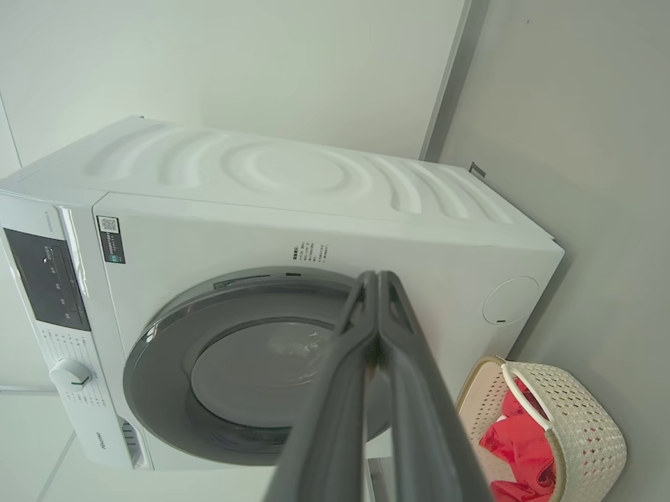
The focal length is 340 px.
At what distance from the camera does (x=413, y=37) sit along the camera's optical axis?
35.06 inches

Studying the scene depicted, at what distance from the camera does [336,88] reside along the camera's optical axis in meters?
0.939

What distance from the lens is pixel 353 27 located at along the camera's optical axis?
877mm

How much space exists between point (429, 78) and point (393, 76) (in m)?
0.100

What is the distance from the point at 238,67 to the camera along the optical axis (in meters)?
0.905

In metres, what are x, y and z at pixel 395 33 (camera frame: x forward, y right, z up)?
(0.887, 0.152, 0.546)

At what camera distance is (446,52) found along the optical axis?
2.987 feet

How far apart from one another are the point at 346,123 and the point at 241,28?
326mm

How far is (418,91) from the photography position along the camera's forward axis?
0.951 meters

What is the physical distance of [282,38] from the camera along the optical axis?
88.2 cm

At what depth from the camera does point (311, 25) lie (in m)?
0.872

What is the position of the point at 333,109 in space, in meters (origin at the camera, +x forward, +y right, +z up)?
(0.963, -0.004, 0.382)

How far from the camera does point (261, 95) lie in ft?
3.071

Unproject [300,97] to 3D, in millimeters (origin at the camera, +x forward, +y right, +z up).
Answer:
(944, -90, 402)
